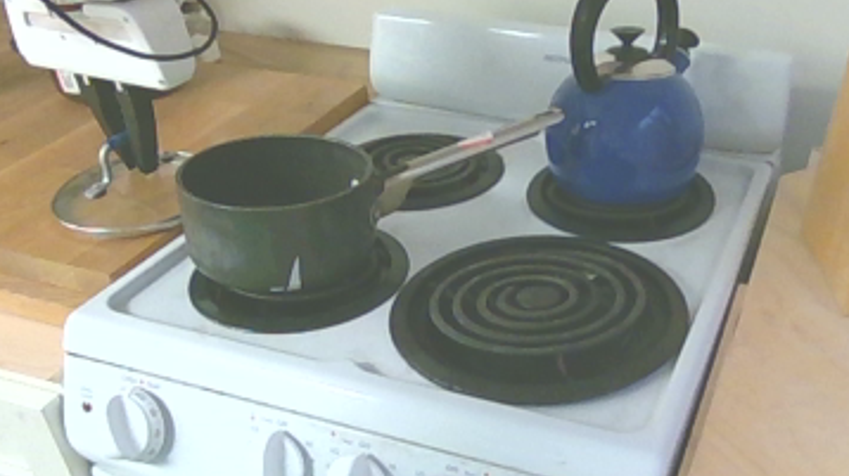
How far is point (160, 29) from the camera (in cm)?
75.1
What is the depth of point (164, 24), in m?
0.75
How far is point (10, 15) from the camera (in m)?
0.83
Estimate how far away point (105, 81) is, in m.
0.84
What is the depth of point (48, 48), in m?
0.82
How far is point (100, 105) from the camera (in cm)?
84.1
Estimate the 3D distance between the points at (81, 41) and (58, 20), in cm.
3.1
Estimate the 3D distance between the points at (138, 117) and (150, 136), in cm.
2.5
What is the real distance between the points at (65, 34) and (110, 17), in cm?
7.6
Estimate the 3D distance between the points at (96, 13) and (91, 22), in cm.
3.0
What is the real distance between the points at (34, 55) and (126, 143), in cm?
10.8
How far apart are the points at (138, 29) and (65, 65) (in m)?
0.13
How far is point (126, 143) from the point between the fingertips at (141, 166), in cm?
2.5
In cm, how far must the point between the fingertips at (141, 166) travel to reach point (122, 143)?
2.7
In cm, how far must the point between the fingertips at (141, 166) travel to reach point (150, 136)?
4.3
